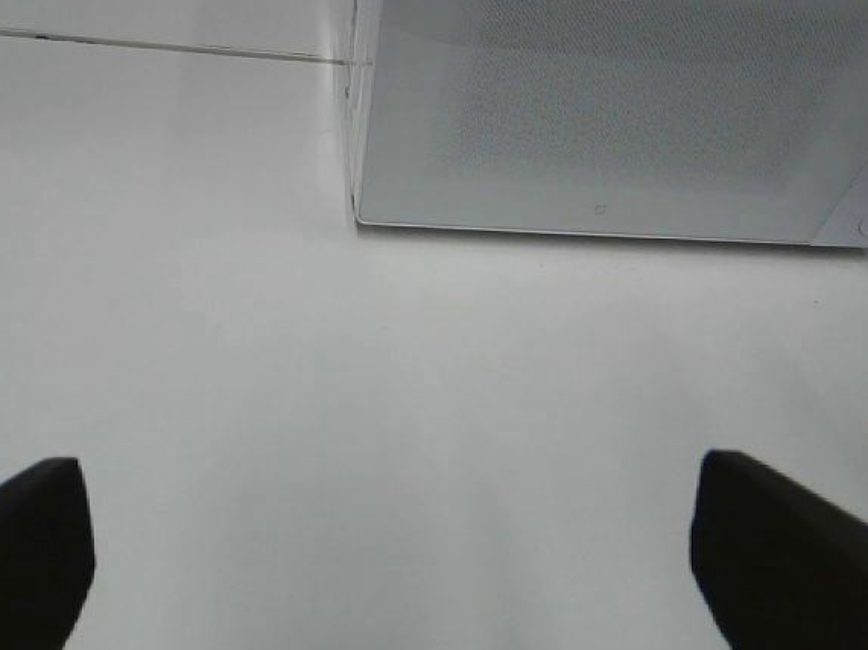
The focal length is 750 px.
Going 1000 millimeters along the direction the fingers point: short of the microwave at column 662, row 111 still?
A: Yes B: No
B: No
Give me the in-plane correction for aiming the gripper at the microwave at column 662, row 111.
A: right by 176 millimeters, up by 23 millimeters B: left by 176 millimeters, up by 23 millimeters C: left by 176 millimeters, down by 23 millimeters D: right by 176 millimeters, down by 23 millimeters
A: right by 176 millimeters, up by 23 millimeters
